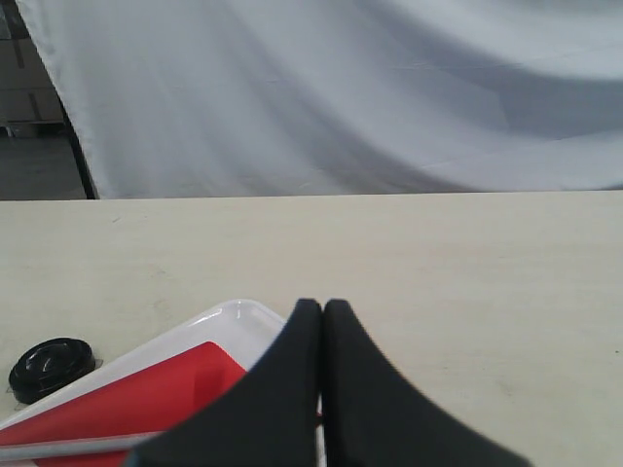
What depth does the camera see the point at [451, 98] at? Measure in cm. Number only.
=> 109.2
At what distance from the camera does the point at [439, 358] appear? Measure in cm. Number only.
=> 39.9
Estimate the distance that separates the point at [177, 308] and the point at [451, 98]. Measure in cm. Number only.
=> 83.6
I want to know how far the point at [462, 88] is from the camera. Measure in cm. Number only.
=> 107.9
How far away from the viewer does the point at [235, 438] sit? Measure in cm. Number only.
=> 6.0
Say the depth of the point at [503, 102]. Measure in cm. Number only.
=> 108.6
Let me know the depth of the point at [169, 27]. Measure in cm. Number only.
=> 109.6
